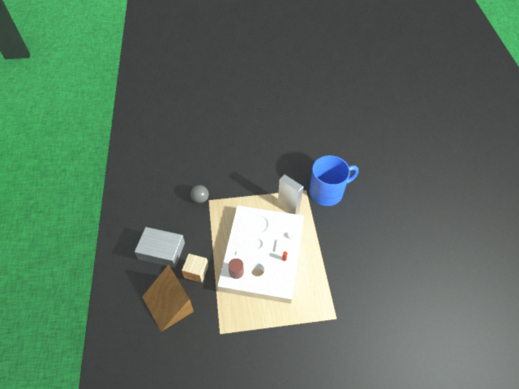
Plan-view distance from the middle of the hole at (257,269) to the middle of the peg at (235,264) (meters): 0.041 meters
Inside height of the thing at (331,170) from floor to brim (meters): 0.079 meters
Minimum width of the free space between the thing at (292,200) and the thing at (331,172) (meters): 0.046 meters
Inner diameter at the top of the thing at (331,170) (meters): 0.075 meters
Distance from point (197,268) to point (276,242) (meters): 0.170 meters
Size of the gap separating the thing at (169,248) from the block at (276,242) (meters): 0.094 meters
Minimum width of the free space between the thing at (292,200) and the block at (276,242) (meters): 0.009 meters
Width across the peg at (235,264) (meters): 0.029 meters
